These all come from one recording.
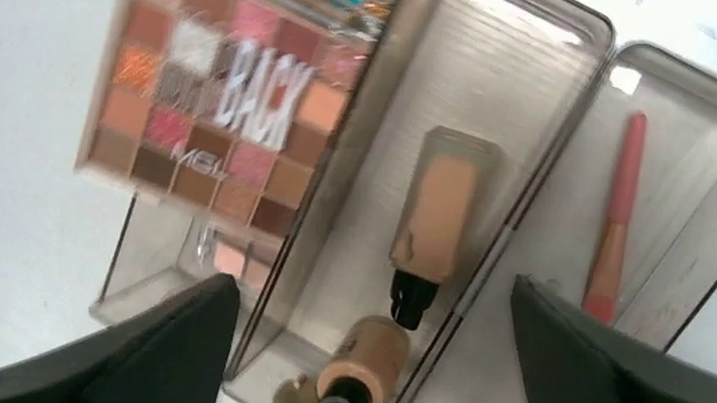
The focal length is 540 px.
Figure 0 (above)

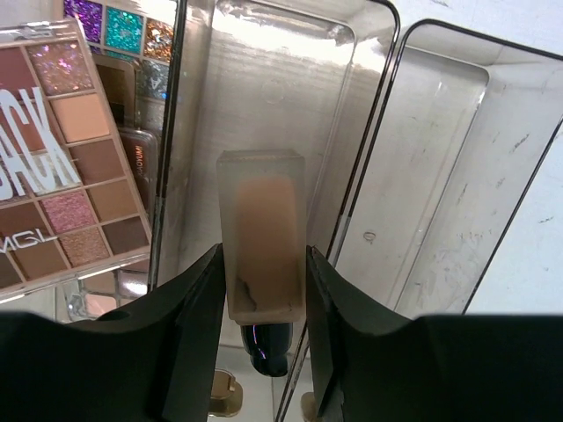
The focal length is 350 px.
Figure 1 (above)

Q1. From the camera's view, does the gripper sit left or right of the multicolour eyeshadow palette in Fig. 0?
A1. Right.

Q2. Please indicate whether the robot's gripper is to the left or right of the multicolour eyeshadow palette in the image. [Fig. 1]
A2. Right.

